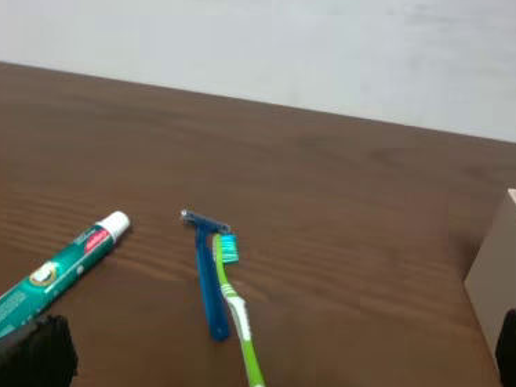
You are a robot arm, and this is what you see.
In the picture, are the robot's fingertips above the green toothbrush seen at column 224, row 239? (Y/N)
N
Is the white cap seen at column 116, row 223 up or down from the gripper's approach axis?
down
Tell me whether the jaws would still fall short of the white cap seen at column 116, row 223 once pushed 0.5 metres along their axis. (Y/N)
N
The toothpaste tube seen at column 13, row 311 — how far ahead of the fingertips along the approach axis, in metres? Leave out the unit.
0.139
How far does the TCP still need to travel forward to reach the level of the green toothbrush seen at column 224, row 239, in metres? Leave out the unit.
0.228
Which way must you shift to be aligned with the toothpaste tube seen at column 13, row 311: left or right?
left
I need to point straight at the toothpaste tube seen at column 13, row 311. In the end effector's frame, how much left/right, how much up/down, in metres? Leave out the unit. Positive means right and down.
(-0.162, 0.124)
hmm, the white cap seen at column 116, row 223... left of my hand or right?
left
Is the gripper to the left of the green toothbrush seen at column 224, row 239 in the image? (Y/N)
N
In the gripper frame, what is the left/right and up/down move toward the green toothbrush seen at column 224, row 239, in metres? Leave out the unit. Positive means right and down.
(-0.040, 0.130)
